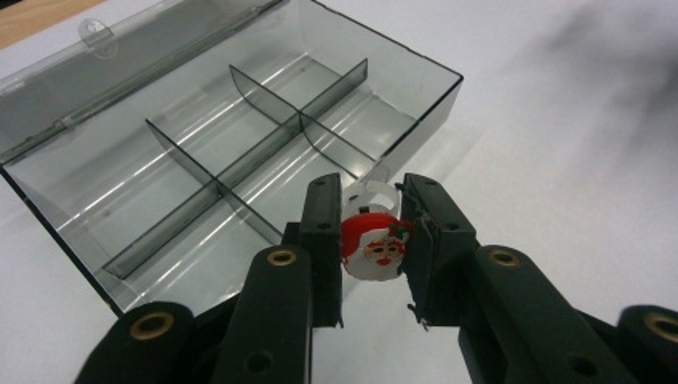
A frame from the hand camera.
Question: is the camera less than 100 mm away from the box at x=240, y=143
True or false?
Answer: False

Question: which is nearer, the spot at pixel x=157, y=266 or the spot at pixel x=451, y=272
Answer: The spot at pixel x=451, y=272

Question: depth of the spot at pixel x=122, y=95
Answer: 173 mm

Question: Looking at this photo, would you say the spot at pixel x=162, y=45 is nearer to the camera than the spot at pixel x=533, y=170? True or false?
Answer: False

